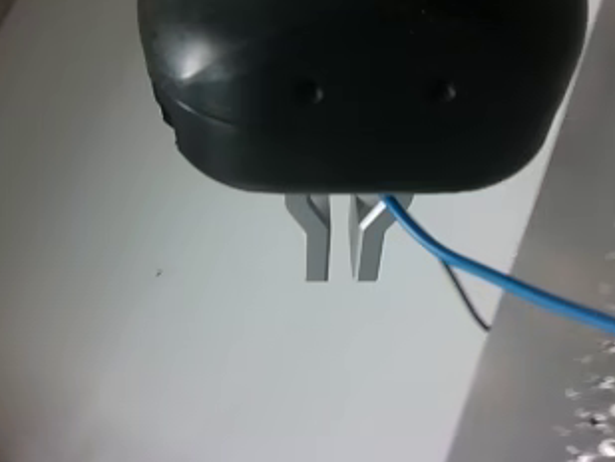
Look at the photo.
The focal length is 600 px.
Prompt: Give me the range from the camera to the spot at x=174, y=433. Give it in m.
Response: 1.201 meters.

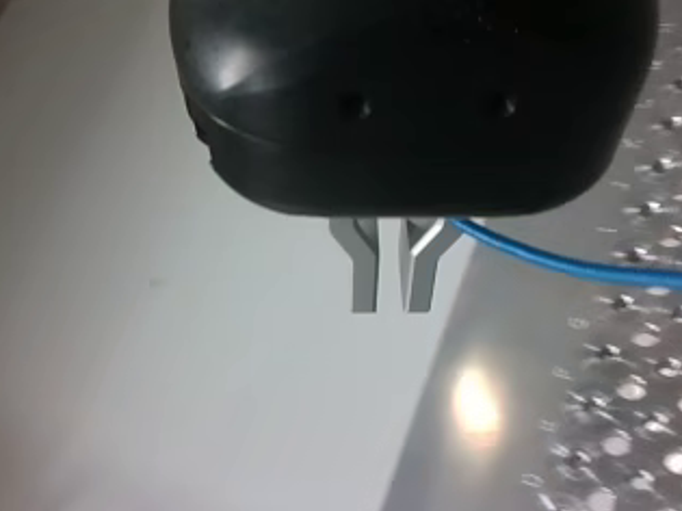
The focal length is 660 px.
Prompt: Give me the range from the camera to the spot at x=37, y=143. Give it in m.
Response: 1.740 meters.

